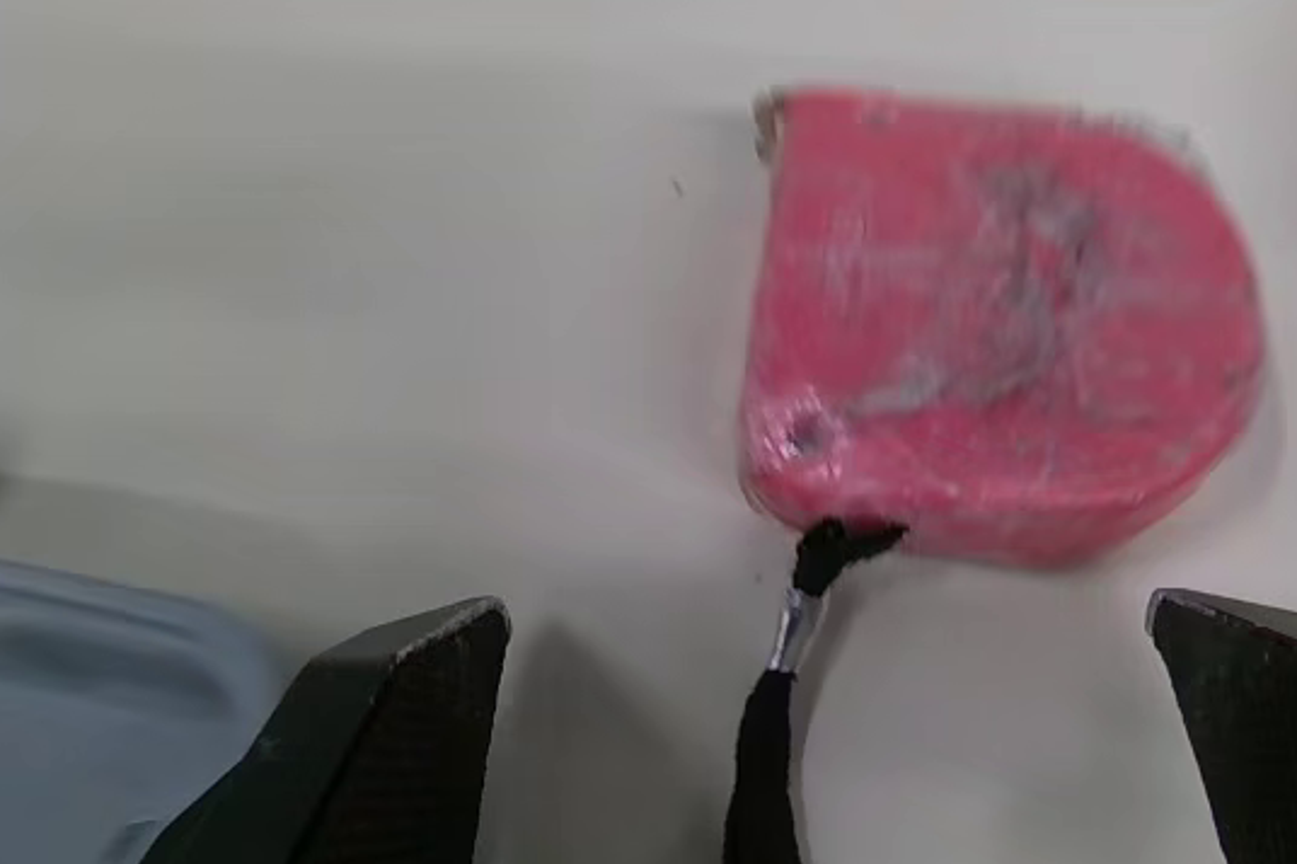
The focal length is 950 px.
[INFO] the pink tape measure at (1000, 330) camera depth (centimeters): 11
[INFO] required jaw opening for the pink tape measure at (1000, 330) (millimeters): 57
